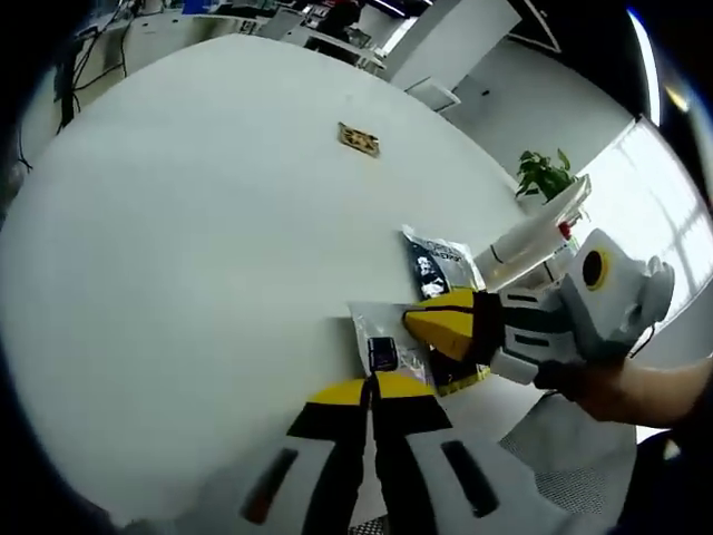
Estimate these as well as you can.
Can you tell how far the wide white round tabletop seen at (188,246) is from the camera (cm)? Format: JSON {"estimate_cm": 11.6}
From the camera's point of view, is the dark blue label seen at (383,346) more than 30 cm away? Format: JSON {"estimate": false}
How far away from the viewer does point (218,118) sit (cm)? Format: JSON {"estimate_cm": 18.2}
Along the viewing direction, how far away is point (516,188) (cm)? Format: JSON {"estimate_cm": 111.3}
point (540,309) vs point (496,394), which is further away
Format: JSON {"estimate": "point (496,394)"}
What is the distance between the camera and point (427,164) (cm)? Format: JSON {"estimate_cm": 38.6}
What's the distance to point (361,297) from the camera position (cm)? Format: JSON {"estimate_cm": 16.6}
